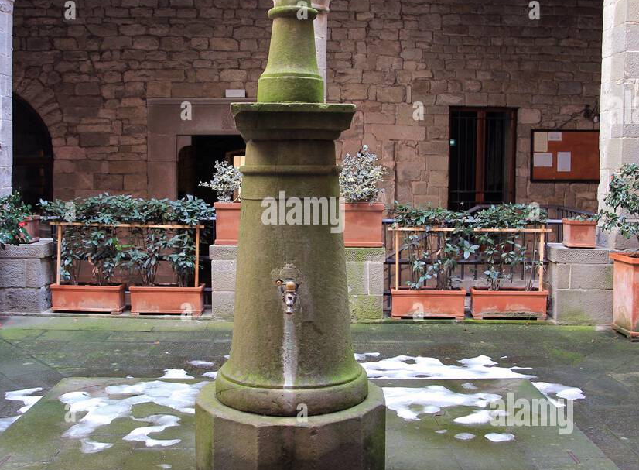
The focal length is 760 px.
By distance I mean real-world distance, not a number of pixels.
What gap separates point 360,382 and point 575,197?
7791 mm

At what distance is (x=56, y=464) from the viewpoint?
2.83m

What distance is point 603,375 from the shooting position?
4453mm

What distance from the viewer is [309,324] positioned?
247 cm

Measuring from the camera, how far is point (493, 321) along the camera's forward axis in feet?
19.6

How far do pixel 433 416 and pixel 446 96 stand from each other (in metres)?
6.57

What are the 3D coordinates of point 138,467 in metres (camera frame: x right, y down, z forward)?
(-0.68, 0.87, 2.79)

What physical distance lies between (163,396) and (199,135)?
603cm

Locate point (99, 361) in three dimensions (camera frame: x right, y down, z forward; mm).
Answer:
(-1369, 789, 4653)

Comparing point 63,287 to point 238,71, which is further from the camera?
point 238,71

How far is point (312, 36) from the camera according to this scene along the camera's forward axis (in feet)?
8.60

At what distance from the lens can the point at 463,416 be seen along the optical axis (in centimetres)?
345

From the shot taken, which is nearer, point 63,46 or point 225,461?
point 225,461

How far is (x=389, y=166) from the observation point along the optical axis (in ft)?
30.6

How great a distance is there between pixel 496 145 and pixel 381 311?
14.5 ft

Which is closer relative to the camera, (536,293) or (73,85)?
(536,293)

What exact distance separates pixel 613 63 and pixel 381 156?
379 centimetres

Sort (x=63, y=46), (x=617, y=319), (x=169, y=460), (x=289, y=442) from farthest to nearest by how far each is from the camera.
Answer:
(x=63, y=46)
(x=617, y=319)
(x=169, y=460)
(x=289, y=442)

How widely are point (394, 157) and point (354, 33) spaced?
5.21 ft

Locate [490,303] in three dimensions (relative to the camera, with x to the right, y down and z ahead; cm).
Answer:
(136, 54, 603)

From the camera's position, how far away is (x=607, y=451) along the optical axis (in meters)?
3.28

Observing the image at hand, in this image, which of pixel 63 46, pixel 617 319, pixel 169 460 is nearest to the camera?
pixel 169 460

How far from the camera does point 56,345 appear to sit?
199 inches
